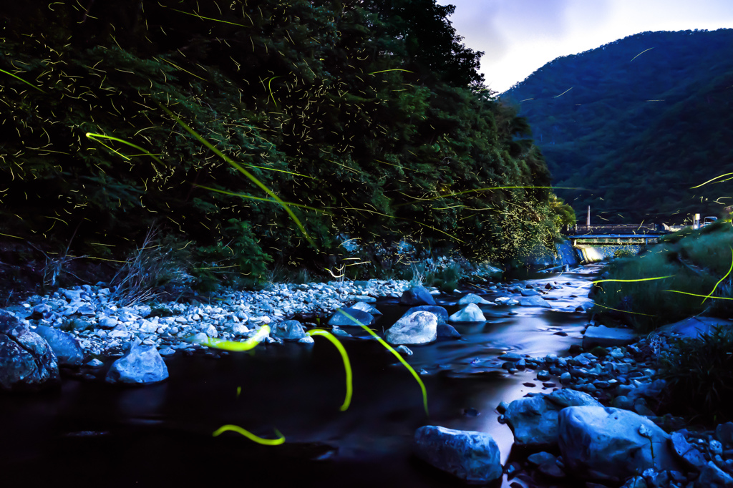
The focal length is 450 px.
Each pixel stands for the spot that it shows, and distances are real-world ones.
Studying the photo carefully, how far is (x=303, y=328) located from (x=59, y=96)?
14.2 ft

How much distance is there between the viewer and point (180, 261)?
7.19 metres

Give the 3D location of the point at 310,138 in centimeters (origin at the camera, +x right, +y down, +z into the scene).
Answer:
(-131, -246, 1061)

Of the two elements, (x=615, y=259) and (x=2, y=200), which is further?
(x=615, y=259)

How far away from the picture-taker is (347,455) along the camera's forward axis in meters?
3.09

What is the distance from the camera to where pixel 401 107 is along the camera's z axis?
1216 centimetres

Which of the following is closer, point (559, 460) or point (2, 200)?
point (559, 460)

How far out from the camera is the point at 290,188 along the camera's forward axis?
396 inches

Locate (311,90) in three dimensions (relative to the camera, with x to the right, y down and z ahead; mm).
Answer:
(-1223, -3428, 10148)

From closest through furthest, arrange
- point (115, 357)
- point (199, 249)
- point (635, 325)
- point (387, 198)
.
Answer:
point (115, 357), point (635, 325), point (199, 249), point (387, 198)

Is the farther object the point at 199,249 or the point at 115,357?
the point at 199,249

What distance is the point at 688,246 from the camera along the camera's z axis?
749cm

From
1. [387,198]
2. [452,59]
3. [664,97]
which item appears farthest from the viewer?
[664,97]

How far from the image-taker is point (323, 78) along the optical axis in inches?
379

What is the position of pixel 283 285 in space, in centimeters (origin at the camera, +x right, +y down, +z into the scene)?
(-170, 86, 933)

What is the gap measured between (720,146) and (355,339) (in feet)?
85.9

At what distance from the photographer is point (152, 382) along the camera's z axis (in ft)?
13.7

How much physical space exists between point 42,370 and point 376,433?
2.86 meters

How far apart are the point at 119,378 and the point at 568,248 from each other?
2871 centimetres

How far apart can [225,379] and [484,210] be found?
13.7 m

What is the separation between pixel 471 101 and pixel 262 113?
12569 millimetres

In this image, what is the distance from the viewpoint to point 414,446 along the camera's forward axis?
300cm

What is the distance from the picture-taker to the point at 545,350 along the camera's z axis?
577 cm
